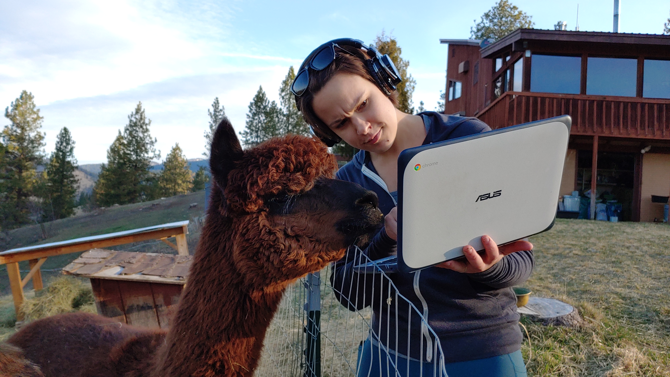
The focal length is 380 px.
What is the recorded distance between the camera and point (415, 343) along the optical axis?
1.73 metres

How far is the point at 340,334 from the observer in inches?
211

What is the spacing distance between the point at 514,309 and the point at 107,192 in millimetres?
49536

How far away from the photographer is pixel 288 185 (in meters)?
1.69

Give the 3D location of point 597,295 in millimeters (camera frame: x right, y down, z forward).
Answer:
(3886, 1592, 5621)

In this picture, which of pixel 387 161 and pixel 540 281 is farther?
pixel 540 281

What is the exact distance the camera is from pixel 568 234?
33.5 feet

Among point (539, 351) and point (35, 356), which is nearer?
point (35, 356)

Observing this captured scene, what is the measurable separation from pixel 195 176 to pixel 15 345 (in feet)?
209

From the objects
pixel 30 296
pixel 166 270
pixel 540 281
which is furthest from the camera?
pixel 30 296

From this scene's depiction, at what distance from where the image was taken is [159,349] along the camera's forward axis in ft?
6.37

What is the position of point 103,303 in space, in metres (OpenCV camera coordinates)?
(-3.01, 1.50, 4.94)

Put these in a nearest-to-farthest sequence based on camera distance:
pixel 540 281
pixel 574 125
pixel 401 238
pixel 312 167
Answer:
pixel 401 238, pixel 312 167, pixel 540 281, pixel 574 125

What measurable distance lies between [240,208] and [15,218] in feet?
158

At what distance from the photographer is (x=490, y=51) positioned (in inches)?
709

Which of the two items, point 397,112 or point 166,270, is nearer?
point 397,112

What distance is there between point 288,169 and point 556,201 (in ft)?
3.52

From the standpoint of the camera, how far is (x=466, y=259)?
50.4 inches

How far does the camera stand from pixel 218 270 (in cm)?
174

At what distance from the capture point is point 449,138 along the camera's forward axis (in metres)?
1.78

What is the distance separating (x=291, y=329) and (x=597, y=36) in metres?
15.7

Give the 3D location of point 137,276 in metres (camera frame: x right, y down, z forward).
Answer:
(-2.51, 1.12, 4.82)

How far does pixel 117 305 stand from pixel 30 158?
4441 cm
